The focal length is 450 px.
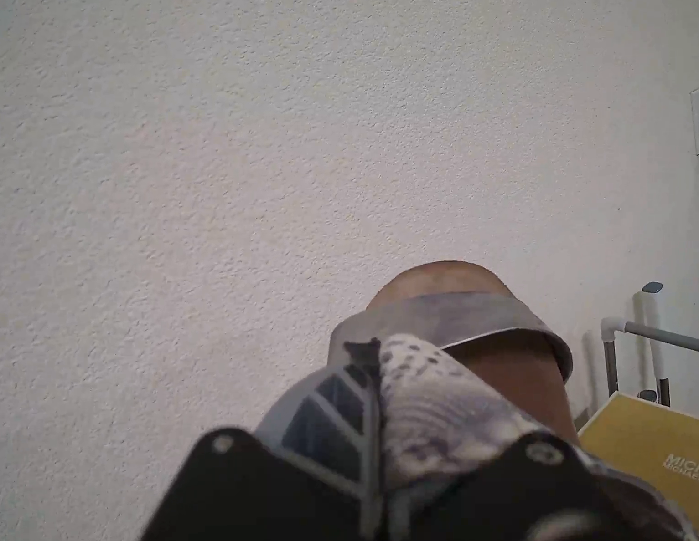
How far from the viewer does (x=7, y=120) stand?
23.9 centimetres

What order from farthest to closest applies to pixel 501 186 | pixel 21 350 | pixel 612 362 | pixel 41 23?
pixel 612 362, pixel 501 186, pixel 21 350, pixel 41 23

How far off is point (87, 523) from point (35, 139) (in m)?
0.263

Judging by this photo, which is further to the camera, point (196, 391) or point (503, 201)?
point (503, 201)

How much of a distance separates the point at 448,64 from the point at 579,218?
0.869ft

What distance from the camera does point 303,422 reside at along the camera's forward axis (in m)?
0.092

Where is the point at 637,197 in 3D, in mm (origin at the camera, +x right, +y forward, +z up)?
(409, 578, 100)

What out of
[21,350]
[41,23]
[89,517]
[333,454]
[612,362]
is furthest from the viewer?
[612,362]

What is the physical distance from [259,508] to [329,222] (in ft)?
0.968

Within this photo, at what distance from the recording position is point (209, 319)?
319 mm

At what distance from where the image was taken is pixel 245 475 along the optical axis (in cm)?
7.3

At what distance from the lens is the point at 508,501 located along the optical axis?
0.208 feet

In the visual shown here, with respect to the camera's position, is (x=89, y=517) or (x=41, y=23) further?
(x=89, y=517)

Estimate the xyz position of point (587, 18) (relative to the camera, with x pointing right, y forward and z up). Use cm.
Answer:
(28.7, 47.2, 30.5)

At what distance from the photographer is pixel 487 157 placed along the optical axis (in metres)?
0.424

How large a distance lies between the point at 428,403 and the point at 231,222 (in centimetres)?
25.1

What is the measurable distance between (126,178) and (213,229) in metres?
0.065

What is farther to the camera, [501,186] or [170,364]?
[501,186]

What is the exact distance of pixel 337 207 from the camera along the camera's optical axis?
35.4 centimetres

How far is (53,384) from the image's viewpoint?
276 mm

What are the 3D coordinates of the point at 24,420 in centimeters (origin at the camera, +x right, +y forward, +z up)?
(-21.0, 27.0, -9.8)

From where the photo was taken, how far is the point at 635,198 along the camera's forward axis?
577 mm

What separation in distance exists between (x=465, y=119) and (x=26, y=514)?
47.2 cm
